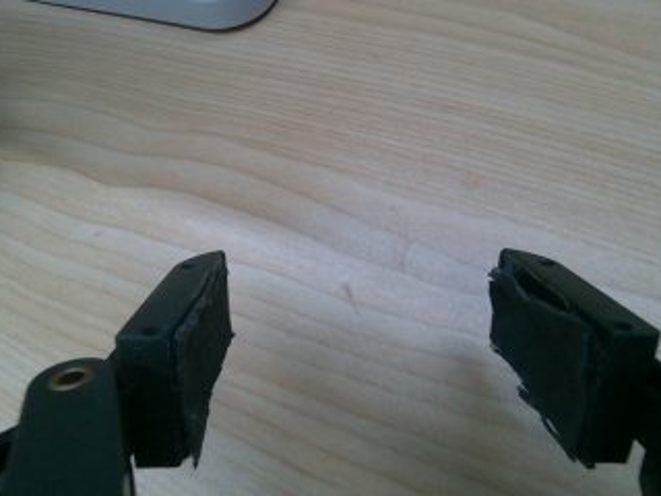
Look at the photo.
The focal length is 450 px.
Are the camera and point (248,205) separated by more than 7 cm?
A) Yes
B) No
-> A
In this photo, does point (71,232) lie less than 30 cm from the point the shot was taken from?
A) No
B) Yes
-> B
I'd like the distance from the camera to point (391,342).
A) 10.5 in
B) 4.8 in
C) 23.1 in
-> B
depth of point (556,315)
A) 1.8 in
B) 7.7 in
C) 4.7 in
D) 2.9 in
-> D
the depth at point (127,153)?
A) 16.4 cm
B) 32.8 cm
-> A
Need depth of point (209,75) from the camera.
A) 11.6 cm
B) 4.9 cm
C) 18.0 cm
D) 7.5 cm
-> C
